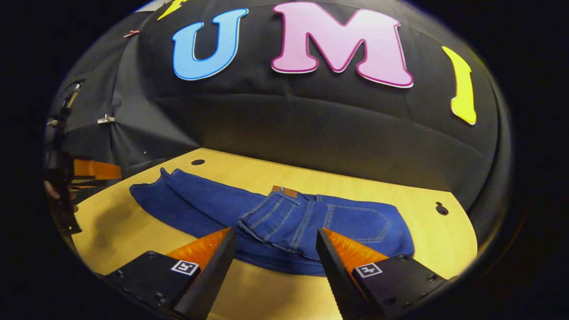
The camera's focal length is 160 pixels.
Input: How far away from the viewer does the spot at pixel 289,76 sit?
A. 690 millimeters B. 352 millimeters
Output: B
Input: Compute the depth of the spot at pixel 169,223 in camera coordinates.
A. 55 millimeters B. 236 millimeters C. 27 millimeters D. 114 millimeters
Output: B
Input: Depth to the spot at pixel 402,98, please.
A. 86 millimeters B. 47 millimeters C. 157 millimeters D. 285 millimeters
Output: D
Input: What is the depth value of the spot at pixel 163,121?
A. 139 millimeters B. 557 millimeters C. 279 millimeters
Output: B
